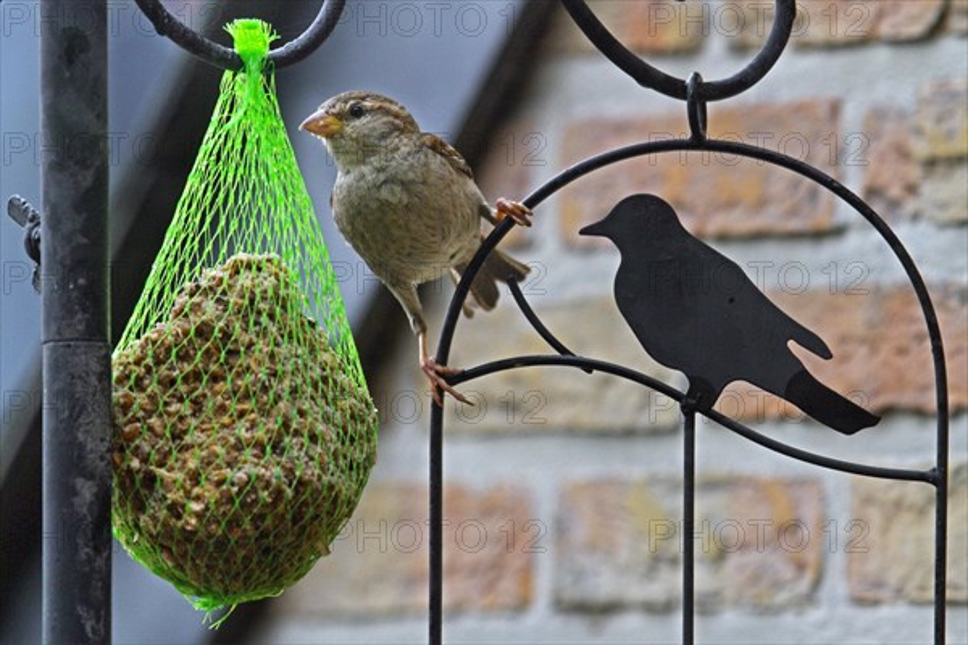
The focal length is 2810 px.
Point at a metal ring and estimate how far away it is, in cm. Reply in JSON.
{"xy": [696, 107], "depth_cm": 106.9}
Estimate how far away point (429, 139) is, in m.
1.404
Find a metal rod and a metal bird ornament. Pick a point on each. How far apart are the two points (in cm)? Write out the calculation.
Metal rod: at (705, 413), depth ~ 109.6 cm
Metal bird ornament: at (712, 315), depth ~ 110.6 cm
Gap across the image ~ 3.9 cm
Depth gap = 110.6 - 109.6 = 1.0 cm
Distance = sqrt(gap across the image**2 + depth gap**2) = sqrt(3.9**2 + 1.0**2) = 4.0 cm
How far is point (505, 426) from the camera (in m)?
1.396
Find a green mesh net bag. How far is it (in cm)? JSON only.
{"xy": [239, 370], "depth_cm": 113.8}
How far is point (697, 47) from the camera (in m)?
1.400
